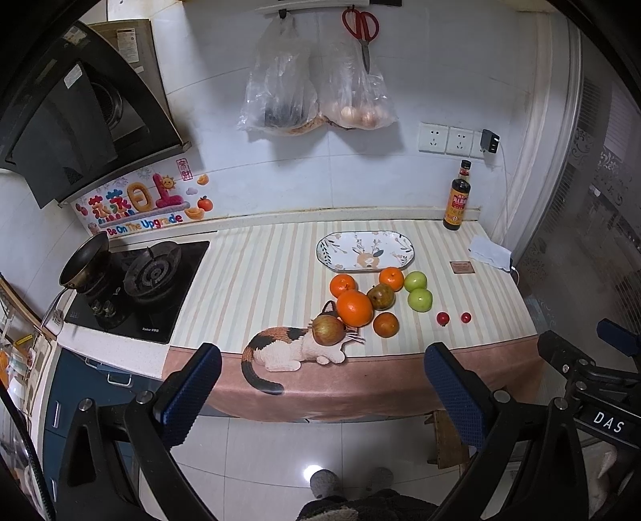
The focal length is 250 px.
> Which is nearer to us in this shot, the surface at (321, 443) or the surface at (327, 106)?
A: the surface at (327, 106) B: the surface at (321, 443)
A: the surface at (327, 106)
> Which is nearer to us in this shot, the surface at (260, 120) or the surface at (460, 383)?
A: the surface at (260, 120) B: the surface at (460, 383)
B: the surface at (460, 383)
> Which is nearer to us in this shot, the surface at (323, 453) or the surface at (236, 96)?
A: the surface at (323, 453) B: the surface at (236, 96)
B: the surface at (236, 96)
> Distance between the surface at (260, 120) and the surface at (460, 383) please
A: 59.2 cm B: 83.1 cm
A: 59.2 cm
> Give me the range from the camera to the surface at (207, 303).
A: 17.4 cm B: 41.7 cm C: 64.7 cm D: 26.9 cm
C: 64.7 cm
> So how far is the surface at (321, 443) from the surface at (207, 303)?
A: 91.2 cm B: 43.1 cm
A: 91.2 cm
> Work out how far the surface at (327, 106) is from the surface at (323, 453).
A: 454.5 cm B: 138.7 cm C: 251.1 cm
B: 138.7 cm
